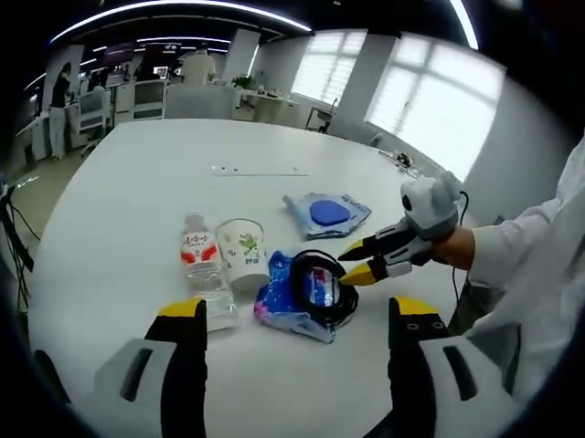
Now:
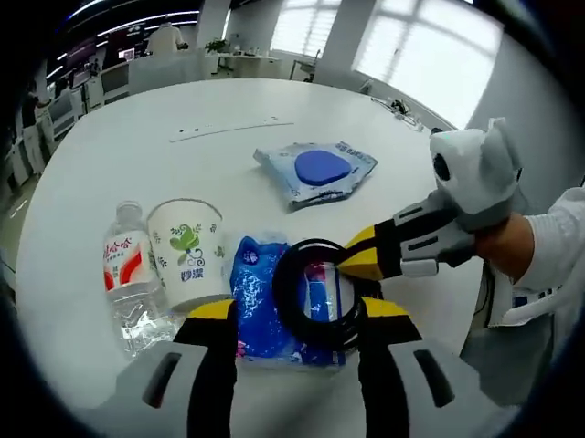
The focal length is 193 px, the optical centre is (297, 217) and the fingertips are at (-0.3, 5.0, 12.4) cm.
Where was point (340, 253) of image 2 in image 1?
[337, 267]
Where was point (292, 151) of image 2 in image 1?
[308, 198]
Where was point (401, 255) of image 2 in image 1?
[386, 263]
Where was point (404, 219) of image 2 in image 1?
[382, 235]
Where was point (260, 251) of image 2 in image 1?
[285, 261]
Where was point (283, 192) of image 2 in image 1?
[301, 227]
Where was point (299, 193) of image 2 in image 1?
[312, 229]
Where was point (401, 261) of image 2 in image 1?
[387, 266]
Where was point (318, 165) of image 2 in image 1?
[327, 211]
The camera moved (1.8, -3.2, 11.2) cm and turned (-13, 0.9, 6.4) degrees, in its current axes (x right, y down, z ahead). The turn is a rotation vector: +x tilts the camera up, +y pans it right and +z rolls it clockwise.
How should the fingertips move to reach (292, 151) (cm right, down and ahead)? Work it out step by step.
Match in image 1: (308, 198)
Lens distortion: small
Corrected for the turn = (308, 198) rotated by (13, -0.9, -6.4) degrees = (301, 151)
Parallax in x = 301 - 292 = 9 px, too small to triangulate
Depth: about 32.0 cm
Right of the camera: about -1.0 cm
Down from the camera: about -11.4 cm
From the fingertips = (right, down, depth) - fingertips = (-1.0, -11.4, 32.0) - (-0.3, 5.0, 12.4) = (-0.7, -16.4, 19.6) cm
Between the fingers? no
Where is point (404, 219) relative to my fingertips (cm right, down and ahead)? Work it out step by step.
Match in image 1: (382, 235)
Lens distortion: too large to triangulate
Depth: about 17.0 cm
Right of the camera: about 10.5 cm
Down from the camera: about 0.2 cm
From the fingertips = (right, down, depth) - fingertips = (10.5, 0.2, 17.0) - (-0.3, 5.0, 12.4) = (10.8, -4.8, 4.6) cm
Between the fingers? no
